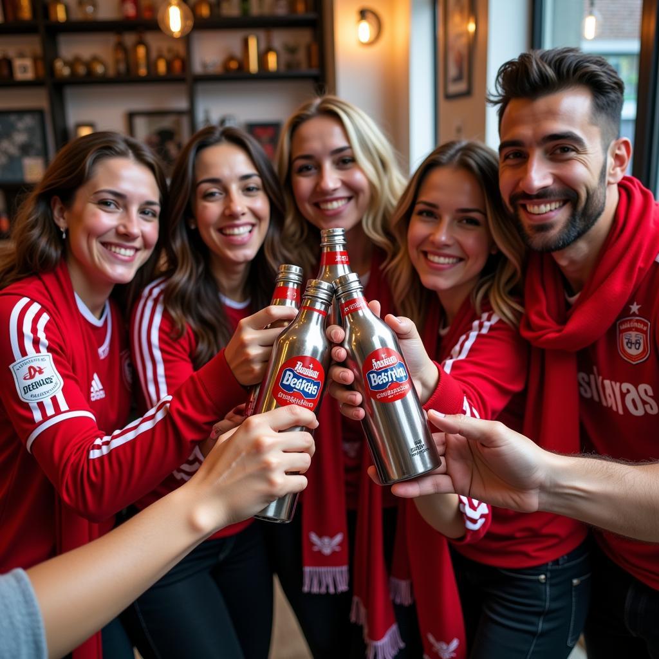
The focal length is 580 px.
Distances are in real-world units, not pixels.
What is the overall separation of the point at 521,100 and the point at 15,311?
1191 mm

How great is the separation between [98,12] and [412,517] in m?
4.97

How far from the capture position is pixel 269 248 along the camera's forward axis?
1.68 meters

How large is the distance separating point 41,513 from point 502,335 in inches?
44.2

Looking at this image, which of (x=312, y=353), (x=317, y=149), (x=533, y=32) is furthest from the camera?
(x=533, y=32)

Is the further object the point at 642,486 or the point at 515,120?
the point at 515,120

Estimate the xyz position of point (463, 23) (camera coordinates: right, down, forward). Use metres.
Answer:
(0.78, -1.79, 3.40)

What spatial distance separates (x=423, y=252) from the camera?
1.50 metres

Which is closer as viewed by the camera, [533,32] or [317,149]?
[317,149]

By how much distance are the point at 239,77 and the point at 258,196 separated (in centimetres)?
350

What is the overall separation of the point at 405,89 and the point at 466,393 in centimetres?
347

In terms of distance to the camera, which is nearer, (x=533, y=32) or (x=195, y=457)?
(x=195, y=457)

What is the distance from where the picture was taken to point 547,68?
4.11ft

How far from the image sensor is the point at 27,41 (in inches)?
186

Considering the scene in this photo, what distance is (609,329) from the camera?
1.25 meters

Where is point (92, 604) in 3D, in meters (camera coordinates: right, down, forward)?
(-0.32, 0.37, 0.78)

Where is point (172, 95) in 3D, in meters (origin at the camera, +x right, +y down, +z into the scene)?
(-1.32, -1.96, 4.86)

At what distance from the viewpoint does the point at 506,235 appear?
1.44 metres

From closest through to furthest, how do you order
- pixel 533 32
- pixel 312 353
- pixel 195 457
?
pixel 312 353 → pixel 195 457 → pixel 533 32

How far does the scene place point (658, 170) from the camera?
247 centimetres

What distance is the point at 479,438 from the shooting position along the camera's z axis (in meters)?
1.00

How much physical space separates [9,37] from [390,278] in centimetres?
470

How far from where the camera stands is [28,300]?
1.25 metres
